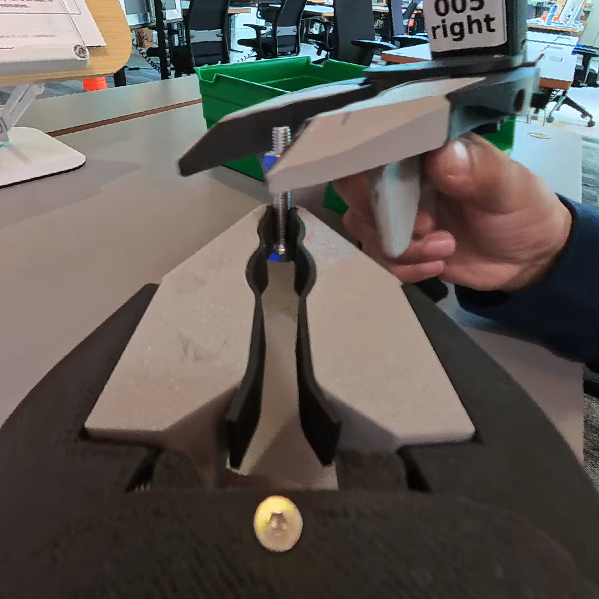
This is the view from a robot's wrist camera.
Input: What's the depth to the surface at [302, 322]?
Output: 88 millimetres
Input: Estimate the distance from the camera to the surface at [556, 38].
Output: 3978 millimetres
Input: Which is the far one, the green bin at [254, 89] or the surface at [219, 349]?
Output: the green bin at [254, 89]
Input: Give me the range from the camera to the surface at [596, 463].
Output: 1115 millimetres
